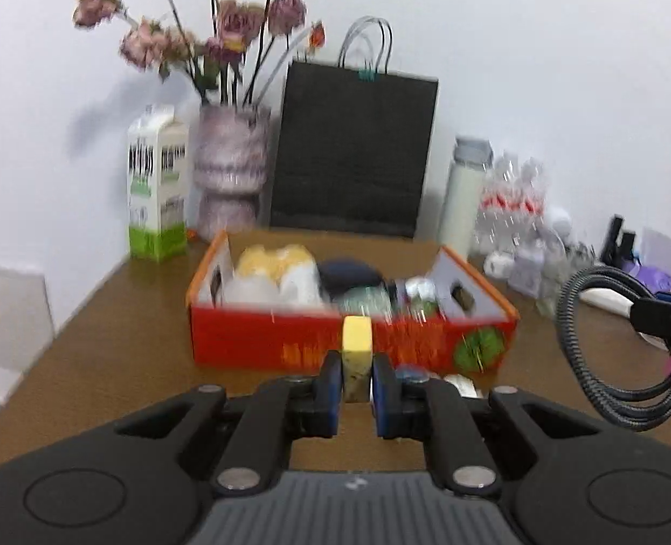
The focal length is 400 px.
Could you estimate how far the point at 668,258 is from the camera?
0.59m

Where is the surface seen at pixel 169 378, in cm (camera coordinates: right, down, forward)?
(-15.7, 10.0, 34.9)

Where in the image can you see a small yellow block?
(357, 351)

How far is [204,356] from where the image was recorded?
0.36m

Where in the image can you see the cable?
(570, 338)

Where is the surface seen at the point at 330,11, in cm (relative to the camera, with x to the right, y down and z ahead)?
(-1.6, -48.4, 63.7)

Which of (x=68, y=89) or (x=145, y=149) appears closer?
(x=145, y=149)

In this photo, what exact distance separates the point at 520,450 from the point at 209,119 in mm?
648

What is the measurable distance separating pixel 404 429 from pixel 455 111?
0.76 metres

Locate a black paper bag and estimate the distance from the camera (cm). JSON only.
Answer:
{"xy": [355, 149], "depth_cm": 64.4}

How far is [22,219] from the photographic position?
74.2 centimetres

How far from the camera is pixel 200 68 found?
0.57m

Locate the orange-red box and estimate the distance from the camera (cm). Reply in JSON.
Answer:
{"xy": [308, 338], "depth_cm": 36.3}

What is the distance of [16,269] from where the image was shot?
78.6 centimetres

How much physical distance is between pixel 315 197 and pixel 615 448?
2.092 ft

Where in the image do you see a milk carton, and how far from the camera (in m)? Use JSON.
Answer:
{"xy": [157, 181], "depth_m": 0.538}

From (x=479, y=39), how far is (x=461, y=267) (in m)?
0.49

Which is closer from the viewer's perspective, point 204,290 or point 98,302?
point 204,290

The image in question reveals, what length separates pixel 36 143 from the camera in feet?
2.23

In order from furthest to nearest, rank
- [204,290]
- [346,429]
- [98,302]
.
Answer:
[98,302]
[204,290]
[346,429]

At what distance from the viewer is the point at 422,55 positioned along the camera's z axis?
2.232ft

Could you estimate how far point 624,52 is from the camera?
0.67 m
